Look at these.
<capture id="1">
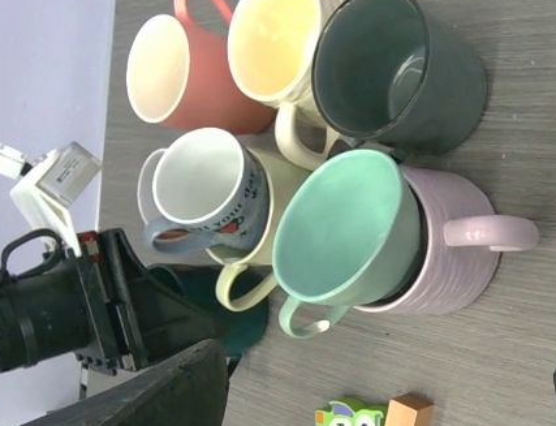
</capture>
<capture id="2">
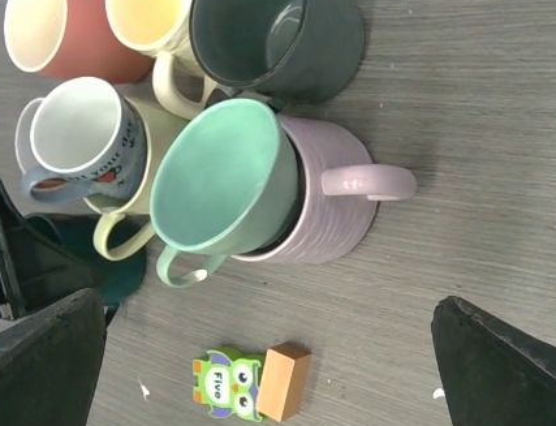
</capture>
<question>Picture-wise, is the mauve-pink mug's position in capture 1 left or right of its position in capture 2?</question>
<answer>right</answer>
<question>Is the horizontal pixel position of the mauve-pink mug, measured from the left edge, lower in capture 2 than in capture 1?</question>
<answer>yes</answer>
